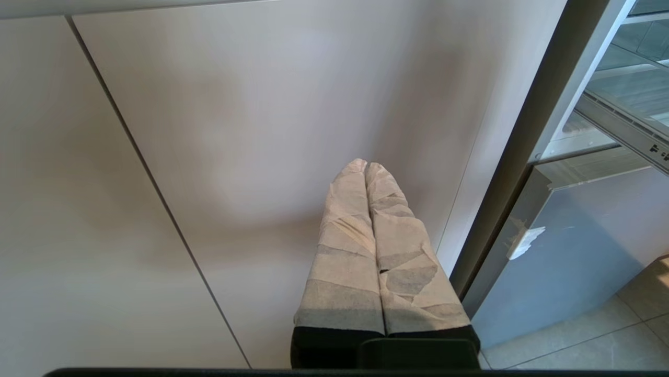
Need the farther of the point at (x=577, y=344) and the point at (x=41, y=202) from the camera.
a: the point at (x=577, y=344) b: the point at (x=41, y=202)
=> a
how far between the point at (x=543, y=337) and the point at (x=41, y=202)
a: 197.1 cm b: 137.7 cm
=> b
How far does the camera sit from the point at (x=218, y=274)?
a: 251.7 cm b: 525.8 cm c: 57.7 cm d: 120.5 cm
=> c
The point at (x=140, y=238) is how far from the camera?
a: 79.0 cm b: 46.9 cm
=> b
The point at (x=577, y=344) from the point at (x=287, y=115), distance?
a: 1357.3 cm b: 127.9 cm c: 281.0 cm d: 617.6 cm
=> b
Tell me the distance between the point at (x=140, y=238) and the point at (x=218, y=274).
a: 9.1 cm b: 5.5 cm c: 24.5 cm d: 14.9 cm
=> d
